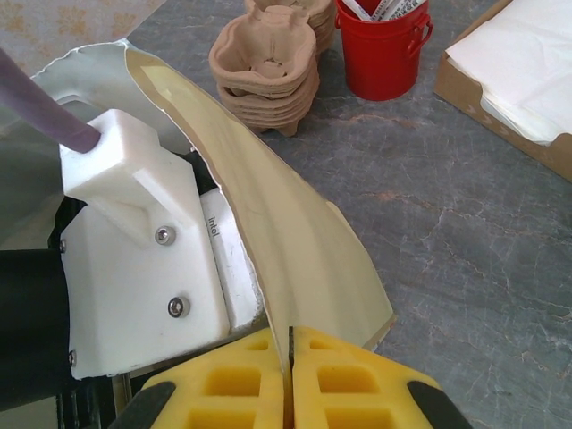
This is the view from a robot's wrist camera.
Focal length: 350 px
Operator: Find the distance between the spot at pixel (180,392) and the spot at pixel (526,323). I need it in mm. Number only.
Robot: 349
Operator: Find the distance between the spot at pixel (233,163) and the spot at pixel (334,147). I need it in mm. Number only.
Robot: 339
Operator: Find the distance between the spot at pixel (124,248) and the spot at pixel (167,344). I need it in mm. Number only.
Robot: 32
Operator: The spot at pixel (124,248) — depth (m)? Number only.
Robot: 0.104
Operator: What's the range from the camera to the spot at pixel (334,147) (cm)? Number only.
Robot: 42.8
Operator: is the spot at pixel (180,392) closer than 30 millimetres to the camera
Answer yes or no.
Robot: no
